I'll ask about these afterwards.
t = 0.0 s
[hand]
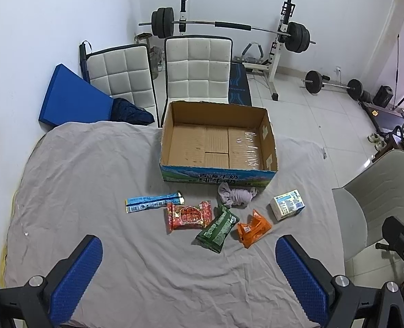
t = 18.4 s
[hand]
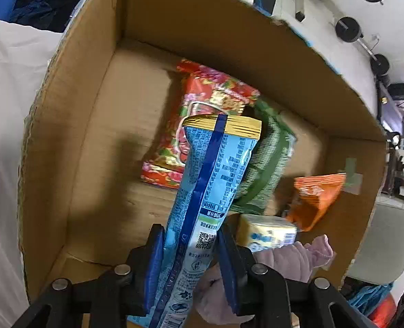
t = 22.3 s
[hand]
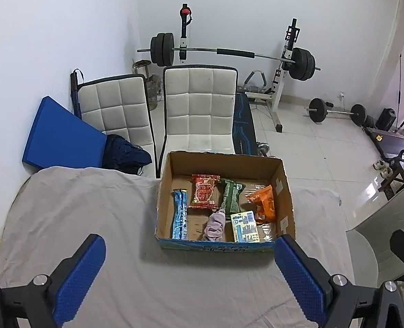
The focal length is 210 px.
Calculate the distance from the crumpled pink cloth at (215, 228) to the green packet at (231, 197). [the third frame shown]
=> About 110 mm.
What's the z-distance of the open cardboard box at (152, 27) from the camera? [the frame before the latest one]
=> About 150 mm from the camera.
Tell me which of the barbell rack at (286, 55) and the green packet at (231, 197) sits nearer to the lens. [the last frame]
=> Looks like the green packet.
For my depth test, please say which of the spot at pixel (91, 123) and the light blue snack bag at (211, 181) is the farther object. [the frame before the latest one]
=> The spot at pixel (91, 123) is the farther one.
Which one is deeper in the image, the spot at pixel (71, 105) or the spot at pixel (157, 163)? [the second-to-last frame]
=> Farther: the spot at pixel (157, 163)
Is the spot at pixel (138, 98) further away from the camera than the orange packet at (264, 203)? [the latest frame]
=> yes
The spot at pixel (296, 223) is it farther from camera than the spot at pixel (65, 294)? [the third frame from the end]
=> yes
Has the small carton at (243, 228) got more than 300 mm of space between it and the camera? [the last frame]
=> yes
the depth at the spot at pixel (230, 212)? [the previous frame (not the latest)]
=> Its depth is about 230 mm.
